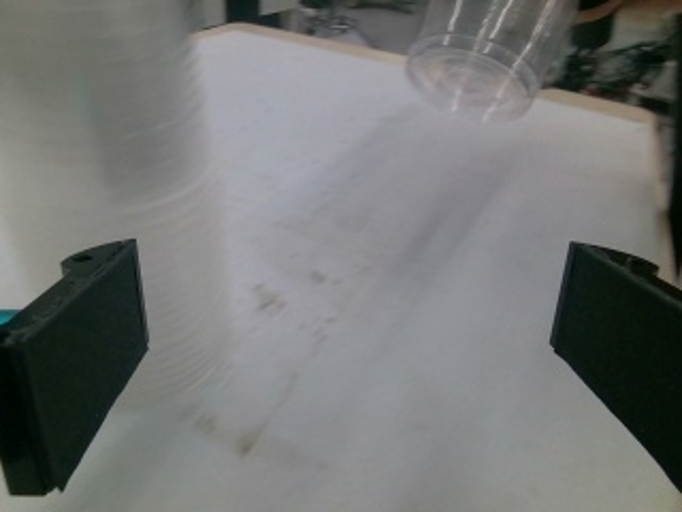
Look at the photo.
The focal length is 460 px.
Input: Give the depth of point 344,406 relative to the camera.
Options: 18.4 cm | 26.4 cm
Output: 18.4 cm
Input: How far away does point 538,314 sit from the point where this was shot?
Options: 51.1 cm | 24.1 cm | 108.6 cm | 230.5 cm
Output: 24.1 cm
Input: Let me know the depth of point 250,190.
Options: 30.3 cm | 109.8 cm | 15.9 cm | 57.7 cm
Output: 30.3 cm
Input: Which is closer: point 614,218, point 536,472?
Options: point 536,472 | point 614,218
Output: point 536,472
Input: What's the camera depth reading for point 521,284?
Options: 12.3 cm | 25.9 cm | 54.4 cm
Output: 25.9 cm
Input: Using depth, how far is point 536,472 from point 250,190?
Options: 65.5 cm | 22.1 cm | 38.0 cm | 12.8 cm
Output: 22.1 cm
Input: what is distance of point 540,248 to the camera
Options: 52.2 cm | 28.8 cm
Output: 28.8 cm
Input: I want to know how far point 538,314 is from point 540,248.
Options: 13.1 cm | 6.2 cm
Output: 6.2 cm
